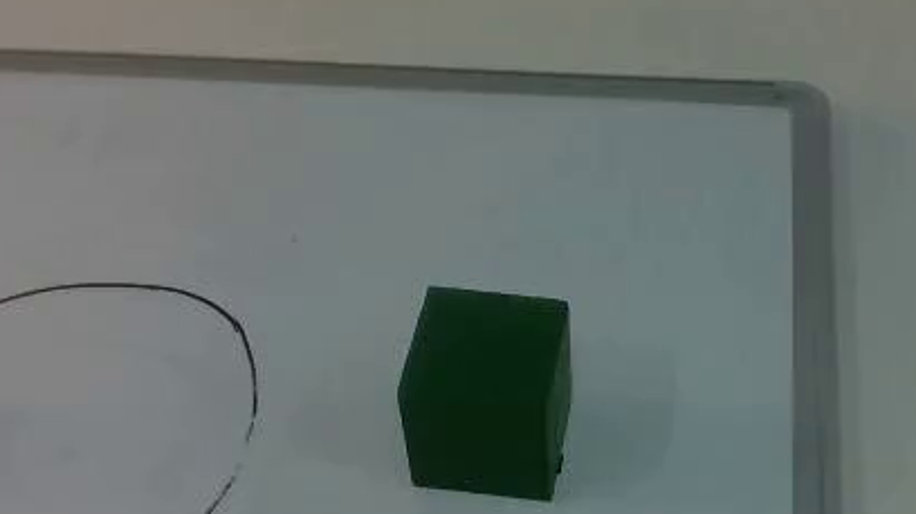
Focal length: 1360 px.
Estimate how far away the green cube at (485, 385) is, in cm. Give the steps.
True size ≈ 6.8 cm
Opposite edges: (474, 492), (495, 293)
Size in pixels = √((495 − 474)² + (492 − 293)²) = 200 px
Distance from the camera = focal length × true size / size in pixels = 1360 × 6.8 / 200 = 46.2 cm
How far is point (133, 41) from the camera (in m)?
0.656
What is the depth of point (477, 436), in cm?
44.6
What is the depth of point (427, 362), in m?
0.443
